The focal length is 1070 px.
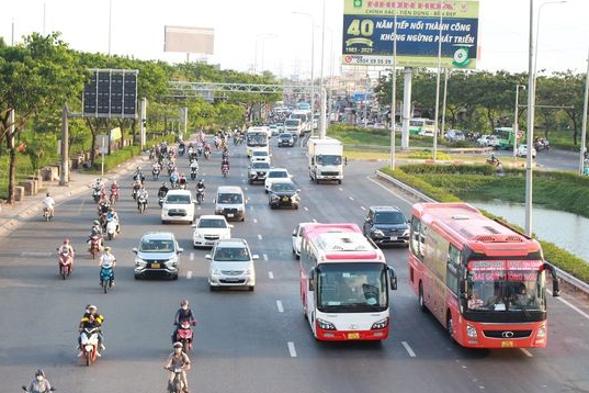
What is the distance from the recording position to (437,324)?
28.7 m

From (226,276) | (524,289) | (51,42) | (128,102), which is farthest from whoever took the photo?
(128,102)

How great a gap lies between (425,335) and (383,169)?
48740 millimetres

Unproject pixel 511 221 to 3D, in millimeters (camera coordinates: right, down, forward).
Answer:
(12093, 1374, 59875)

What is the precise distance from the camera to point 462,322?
24605 millimetres

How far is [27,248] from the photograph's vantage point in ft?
136

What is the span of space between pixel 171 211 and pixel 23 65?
9.59m

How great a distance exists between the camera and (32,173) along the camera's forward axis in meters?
71.3

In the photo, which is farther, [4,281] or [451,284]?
[4,281]

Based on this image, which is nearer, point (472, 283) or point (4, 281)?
point (472, 283)

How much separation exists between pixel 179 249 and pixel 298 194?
2640cm

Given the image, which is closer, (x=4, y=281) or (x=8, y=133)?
(x=4, y=281)

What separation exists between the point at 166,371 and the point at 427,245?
9.84 m

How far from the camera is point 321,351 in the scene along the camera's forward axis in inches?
995

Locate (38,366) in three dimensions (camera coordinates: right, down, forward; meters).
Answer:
(-5.60, 3.72, 23.55)

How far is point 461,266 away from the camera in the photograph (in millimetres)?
25042

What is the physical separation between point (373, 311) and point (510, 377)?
3672 millimetres

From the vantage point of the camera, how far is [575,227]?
62.4 meters

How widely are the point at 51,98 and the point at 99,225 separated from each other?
9.13 metres

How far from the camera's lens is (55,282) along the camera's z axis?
34.2 metres

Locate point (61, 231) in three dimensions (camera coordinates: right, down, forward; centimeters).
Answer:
(-1005, 149, 4641)

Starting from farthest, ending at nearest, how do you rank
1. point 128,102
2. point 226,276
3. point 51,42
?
point 128,102 > point 51,42 > point 226,276

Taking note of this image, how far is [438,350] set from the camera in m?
25.6
